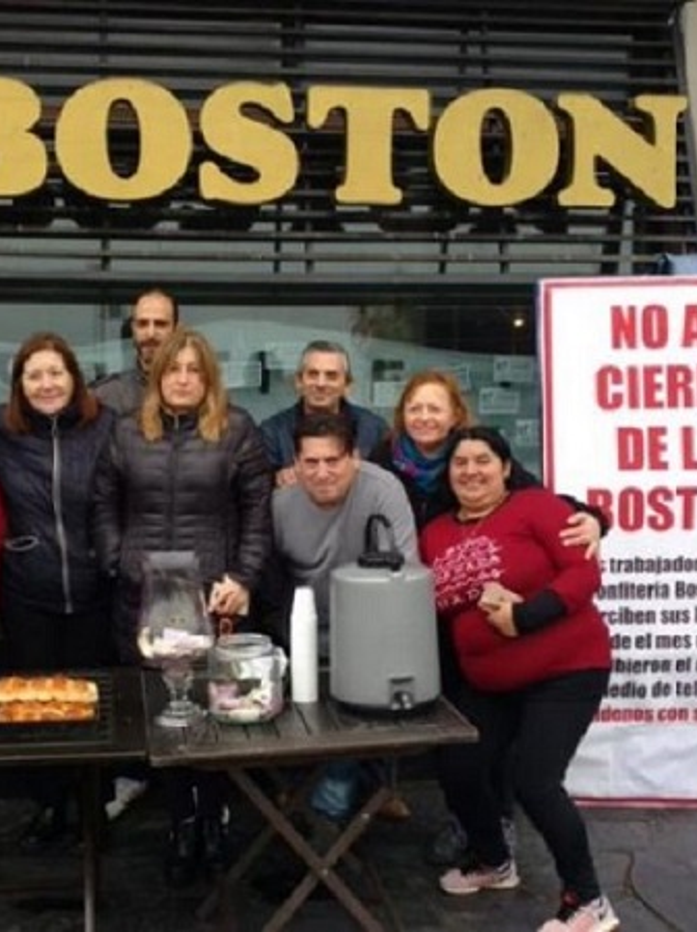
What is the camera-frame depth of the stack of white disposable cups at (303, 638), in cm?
339.3
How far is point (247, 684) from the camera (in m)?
3.252
